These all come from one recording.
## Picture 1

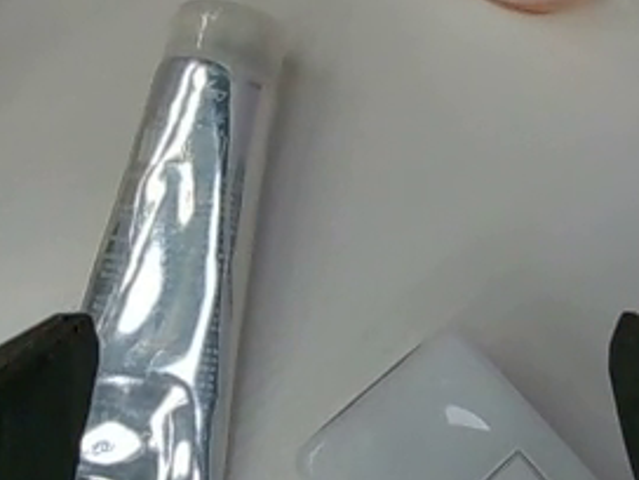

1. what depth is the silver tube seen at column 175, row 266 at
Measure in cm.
34.9
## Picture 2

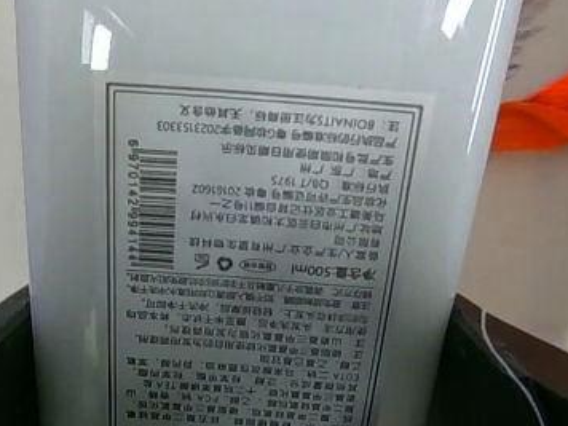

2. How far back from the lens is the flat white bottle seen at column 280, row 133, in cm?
8.7
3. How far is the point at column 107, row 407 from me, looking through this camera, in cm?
10.2
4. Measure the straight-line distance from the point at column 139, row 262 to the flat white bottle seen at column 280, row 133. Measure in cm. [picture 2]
2.9
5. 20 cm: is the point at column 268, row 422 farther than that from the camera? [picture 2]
No.
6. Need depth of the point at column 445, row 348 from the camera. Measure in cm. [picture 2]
11.0
